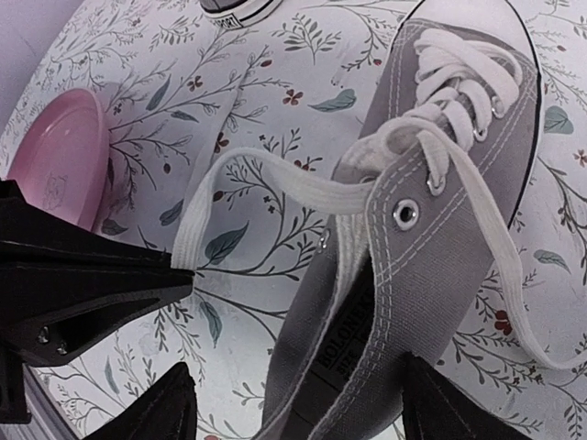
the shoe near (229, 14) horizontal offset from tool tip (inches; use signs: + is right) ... -1.9
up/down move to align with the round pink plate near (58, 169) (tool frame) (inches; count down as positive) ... -1.1
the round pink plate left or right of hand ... left
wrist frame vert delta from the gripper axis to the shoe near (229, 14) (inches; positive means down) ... -5.5
